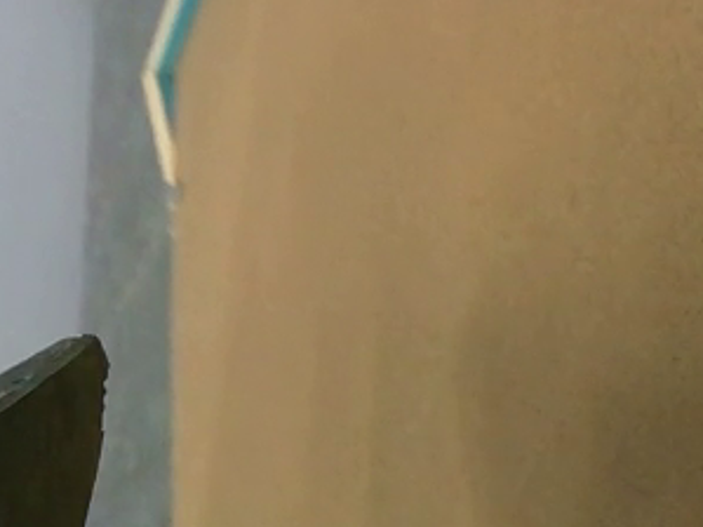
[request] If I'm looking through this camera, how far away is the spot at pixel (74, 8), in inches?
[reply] 32.5 in
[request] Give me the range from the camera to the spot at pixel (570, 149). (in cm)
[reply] 15.8 cm
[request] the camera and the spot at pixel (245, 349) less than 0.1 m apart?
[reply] No
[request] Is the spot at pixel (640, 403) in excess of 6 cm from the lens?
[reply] Yes
